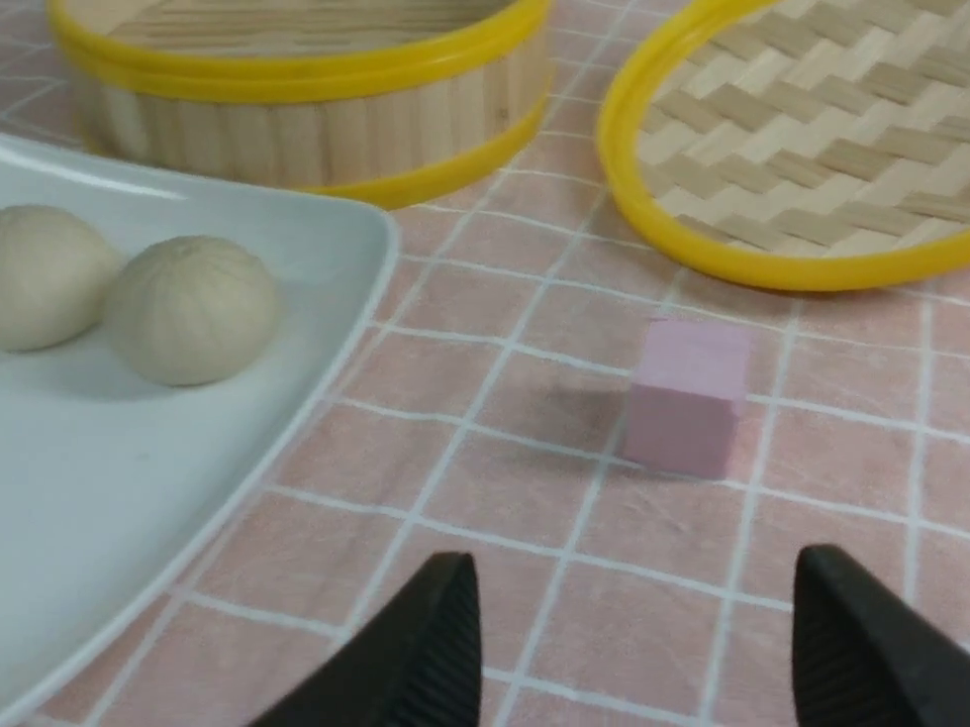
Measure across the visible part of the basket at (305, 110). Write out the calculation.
True size ≈ 20.4 cm
Opposite edges: (80, 104), (547, 104)
Size in pixels = 547 − 80 = 467 px
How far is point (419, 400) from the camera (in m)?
0.311
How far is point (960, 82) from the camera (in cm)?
41.6
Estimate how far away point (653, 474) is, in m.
0.290
